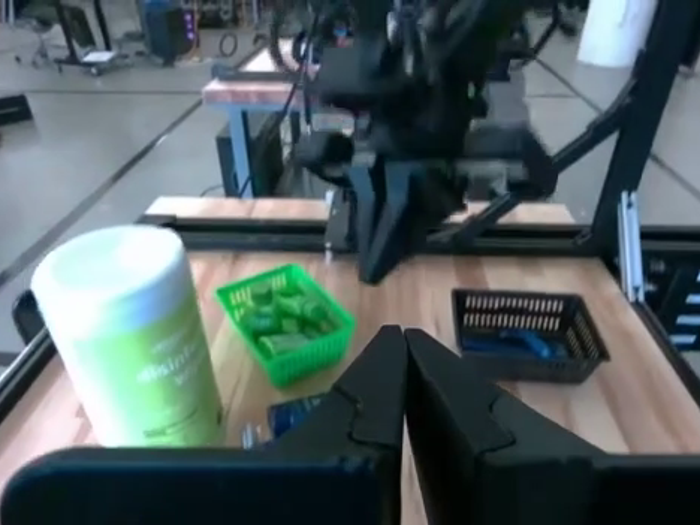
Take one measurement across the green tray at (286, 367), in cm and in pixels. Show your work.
True size ≈ 11.2 cm
Edge pixels: (247, 344), (328, 293)
Size in the image = √((328 − 247)² + (344 − 293)²) = 96 px
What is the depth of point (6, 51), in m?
5.63
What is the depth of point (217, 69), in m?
1.87
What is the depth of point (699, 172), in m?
3.11
